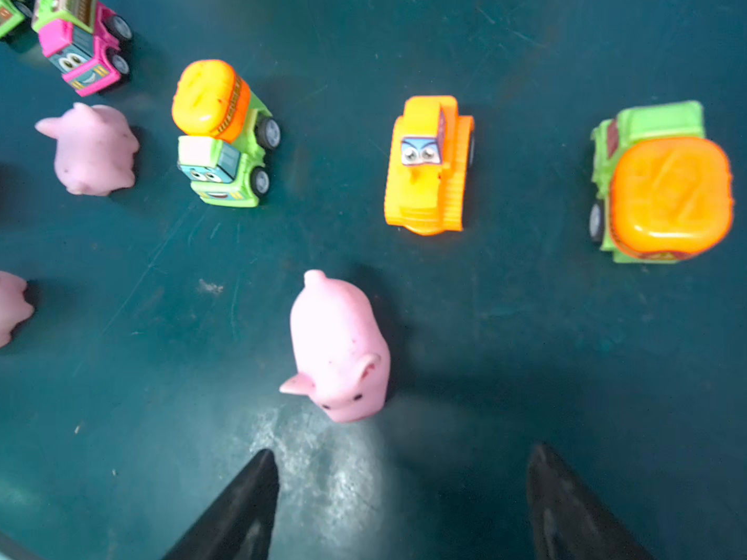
(1) What is the two-direction offset between the gripper axis and the pink pig?
Solution: Left by 1.6 centimeters / up by 1.4 centimeters.
(2) How much more must the gripper move forward for its fingers to be level with the pink pig?
Solution: 2.6 centimeters.
(3) How far do I shift left or right to line up with the green-and-orange truck?
Solution: Right by 7.1 centimeters.
